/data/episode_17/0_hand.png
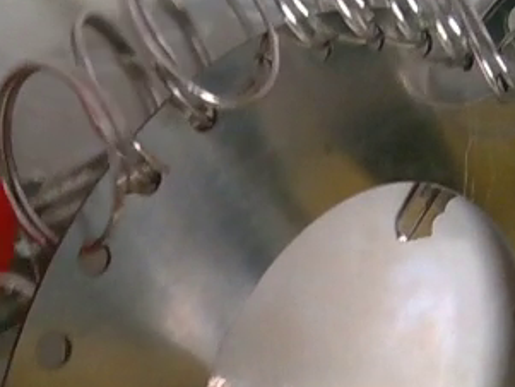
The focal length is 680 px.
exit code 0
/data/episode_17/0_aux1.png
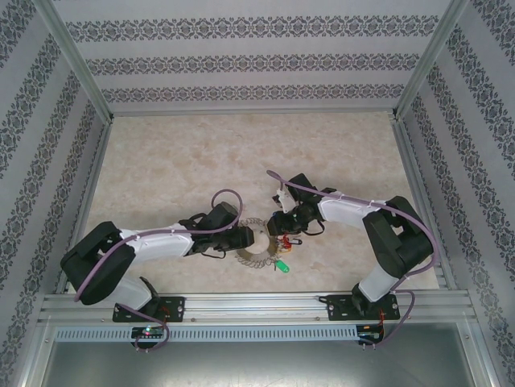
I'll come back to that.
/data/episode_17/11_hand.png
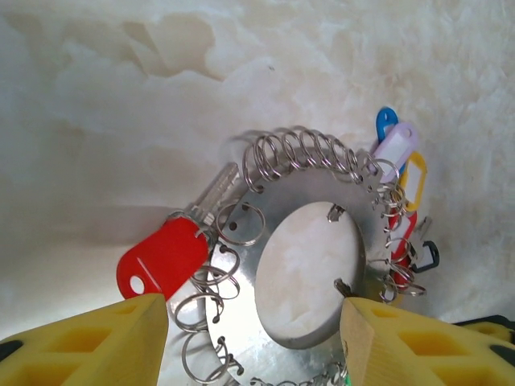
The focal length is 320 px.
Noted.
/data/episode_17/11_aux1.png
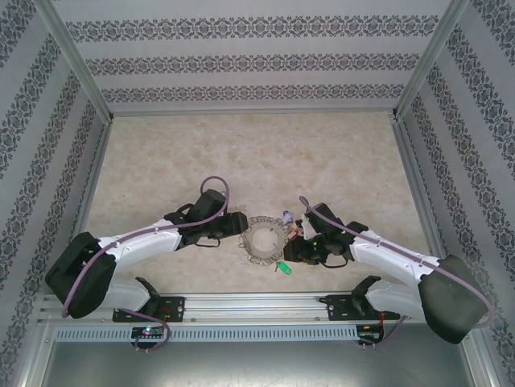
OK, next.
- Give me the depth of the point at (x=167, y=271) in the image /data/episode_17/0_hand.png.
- 8.5 centimeters or so.
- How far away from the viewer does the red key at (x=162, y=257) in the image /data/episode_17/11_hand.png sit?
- 11.6 centimeters, roughly.
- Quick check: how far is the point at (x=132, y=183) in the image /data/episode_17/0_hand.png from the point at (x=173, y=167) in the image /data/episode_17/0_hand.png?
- The distance is about 0.6 centimeters.
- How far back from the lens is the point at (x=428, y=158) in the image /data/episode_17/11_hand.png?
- I'd estimate 25.8 centimeters.
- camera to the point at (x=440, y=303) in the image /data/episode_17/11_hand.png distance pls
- It's about 29.2 centimeters away.
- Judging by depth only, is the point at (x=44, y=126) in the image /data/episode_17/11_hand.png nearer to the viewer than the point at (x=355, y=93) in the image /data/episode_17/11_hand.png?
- Yes
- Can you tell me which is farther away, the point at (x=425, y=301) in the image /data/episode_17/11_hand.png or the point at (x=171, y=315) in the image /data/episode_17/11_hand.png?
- The farther one is the point at (x=425, y=301) in the image /data/episode_17/11_hand.png.
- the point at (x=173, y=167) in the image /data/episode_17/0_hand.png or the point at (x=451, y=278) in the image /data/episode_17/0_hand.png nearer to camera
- The point at (x=173, y=167) in the image /data/episode_17/0_hand.png is nearer the lens.
